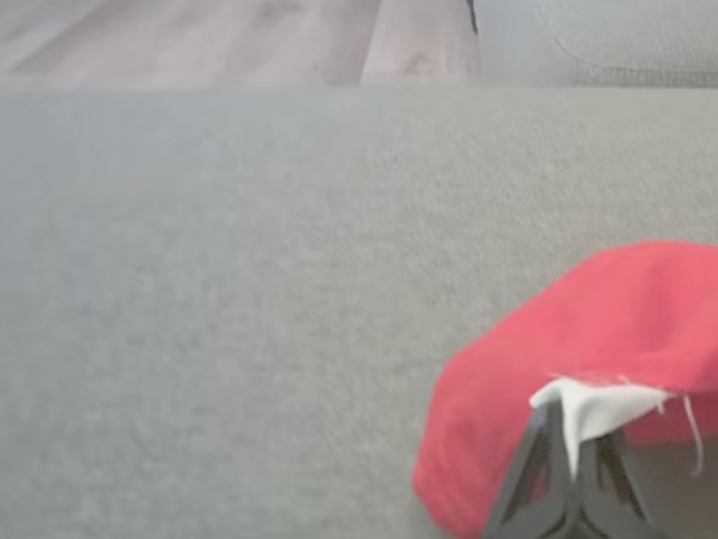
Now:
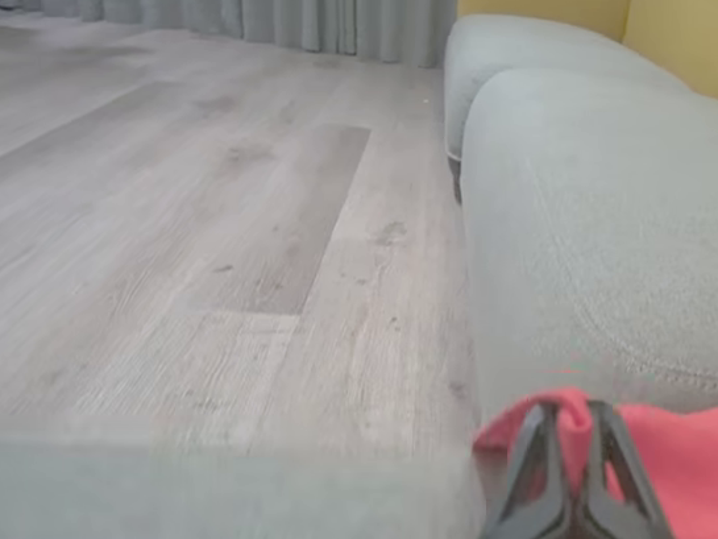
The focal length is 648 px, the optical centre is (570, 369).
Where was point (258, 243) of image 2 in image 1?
[301, 79]
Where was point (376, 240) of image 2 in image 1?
[403, 70]
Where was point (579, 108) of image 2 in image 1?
out of view
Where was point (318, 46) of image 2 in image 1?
out of view
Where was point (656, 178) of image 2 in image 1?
out of view
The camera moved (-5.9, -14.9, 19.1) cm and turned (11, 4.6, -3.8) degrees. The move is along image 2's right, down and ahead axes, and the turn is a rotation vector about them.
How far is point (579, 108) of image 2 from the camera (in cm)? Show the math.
Same point in image 1: out of view, so can't triangulate
Depth ≈ 93.2 cm
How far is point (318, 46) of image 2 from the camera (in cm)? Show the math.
Same point in image 1: out of view, so can't triangulate
Depth ≈ 302.9 cm
